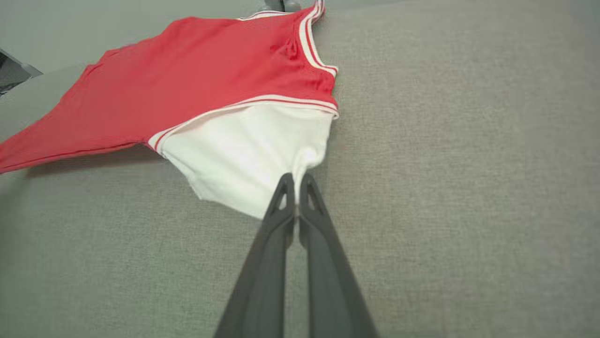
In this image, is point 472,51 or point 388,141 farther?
point 472,51

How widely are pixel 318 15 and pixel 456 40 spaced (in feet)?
0.550

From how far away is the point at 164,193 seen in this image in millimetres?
227

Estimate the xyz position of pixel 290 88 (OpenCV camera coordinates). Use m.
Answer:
(-0.009, -0.080, 0.235)

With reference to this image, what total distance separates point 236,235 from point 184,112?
15.1cm

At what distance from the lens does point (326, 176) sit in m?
0.200

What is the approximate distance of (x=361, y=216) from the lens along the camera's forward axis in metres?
0.183

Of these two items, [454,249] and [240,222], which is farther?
[240,222]

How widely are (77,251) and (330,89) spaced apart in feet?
1.017

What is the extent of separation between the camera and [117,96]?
314 mm

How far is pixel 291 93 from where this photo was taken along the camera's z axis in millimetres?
223

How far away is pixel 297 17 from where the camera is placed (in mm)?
294

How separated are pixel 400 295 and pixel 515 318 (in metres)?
0.074

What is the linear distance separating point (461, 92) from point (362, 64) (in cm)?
10.1

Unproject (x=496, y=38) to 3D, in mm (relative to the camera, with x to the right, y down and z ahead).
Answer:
(212, -138, 235)

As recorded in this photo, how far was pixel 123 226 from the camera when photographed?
22.3 cm

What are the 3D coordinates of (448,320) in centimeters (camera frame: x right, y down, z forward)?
(10.0, 10.3, 14.7)

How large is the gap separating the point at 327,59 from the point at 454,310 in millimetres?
260

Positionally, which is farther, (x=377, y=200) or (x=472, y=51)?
(x=472, y=51)

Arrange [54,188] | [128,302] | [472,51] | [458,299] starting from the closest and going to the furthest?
[458,299]
[128,302]
[472,51]
[54,188]

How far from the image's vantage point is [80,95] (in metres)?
0.341

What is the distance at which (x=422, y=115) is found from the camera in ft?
0.685

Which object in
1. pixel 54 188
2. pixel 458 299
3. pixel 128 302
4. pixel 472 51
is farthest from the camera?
pixel 54 188
